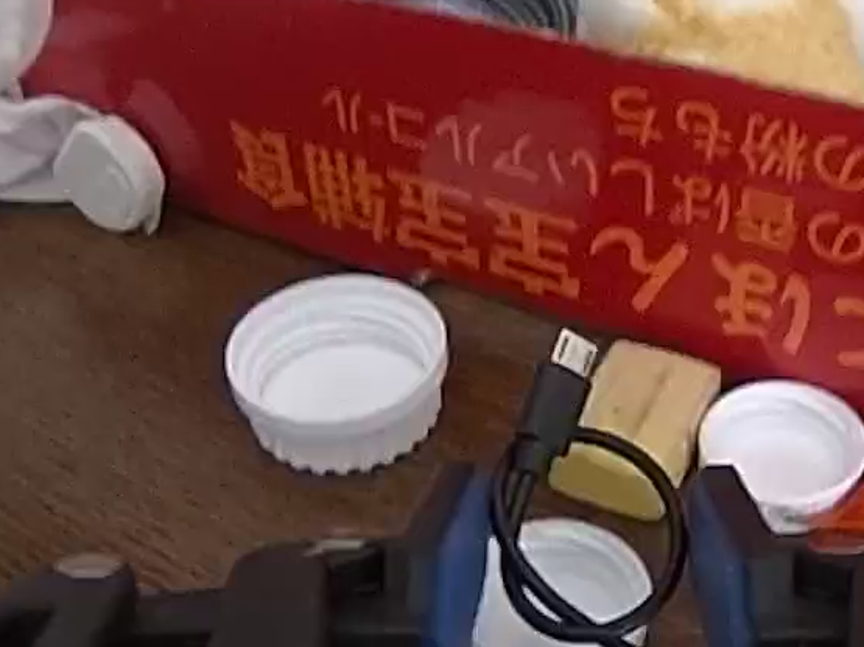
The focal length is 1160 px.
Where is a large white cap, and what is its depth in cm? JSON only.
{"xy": [337, 370], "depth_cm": 21.2}
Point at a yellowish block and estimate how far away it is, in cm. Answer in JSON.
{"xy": [640, 409], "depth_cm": 20.6}
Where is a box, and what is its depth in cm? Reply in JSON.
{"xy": [741, 215], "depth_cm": 19.9}
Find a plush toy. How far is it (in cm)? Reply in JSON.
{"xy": [788, 13], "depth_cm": 24.3}
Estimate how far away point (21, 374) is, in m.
0.23
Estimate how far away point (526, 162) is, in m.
0.21
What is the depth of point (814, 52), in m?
0.23
